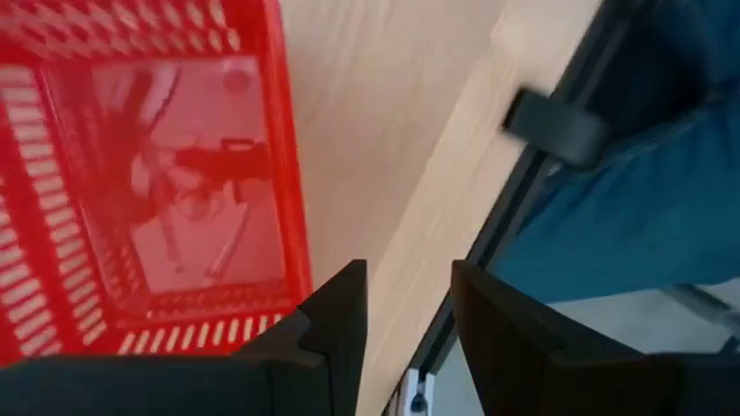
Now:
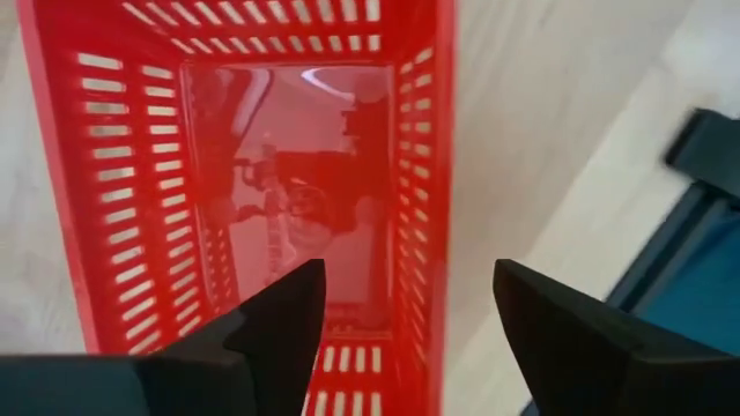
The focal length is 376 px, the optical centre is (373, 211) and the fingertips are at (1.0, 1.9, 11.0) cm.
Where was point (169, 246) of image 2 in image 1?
[55, 246]
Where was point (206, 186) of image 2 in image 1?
[90, 184]
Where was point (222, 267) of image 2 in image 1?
[124, 261]
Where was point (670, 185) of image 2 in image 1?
[510, 147]
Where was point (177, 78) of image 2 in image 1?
[39, 81]
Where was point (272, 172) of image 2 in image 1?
[157, 165]
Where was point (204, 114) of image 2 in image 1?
[78, 113]
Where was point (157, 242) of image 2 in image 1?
[40, 243]
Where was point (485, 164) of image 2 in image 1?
[355, 142]
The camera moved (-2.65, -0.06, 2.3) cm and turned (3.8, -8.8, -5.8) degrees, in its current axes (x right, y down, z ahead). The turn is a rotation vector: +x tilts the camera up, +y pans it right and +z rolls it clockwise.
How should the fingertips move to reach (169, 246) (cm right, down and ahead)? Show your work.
In image 1: (55, 246)
Lens distortion: small, but there's too little parallax to triangulate reliably
Depth by eye ≈ 13.3 cm
Right of the camera = (x - centre x) · depth / focal length = (169 - 373) · 13.3 / 376 = -7.2 cm
Down from the camera = (y - centre y) · depth / focal length = (246 - 211) · 13.3 / 376 = 1.2 cm
Offset = (right, down, depth) - fingertips = (-7.2, 1.2, 13.3) - (1.0, 1.9, 11.0) = (-8.2, -0.7, 2.3) cm
Between the fingers? no
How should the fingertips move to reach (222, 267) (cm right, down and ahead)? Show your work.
In image 1: (124, 261)
Lens distortion: small, but there's too little parallax to triangulate reliably
Depth by eye ≈ 15.9 cm
Right of the camera = (x - centre x) · depth / focal length = (222 - 373) · 15.9 / 376 = -6.4 cm
Down from the camera = (y - centre y) · depth / focal length = (267 - 211) · 15.9 / 376 = 2.4 cm
Offset = (right, down, depth) - fingertips = (-6.4, 2.4, 15.9) - (1.0, 1.9, 11.0) = (-7.4, 0.5, 4.9) cm
Between the fingers? no
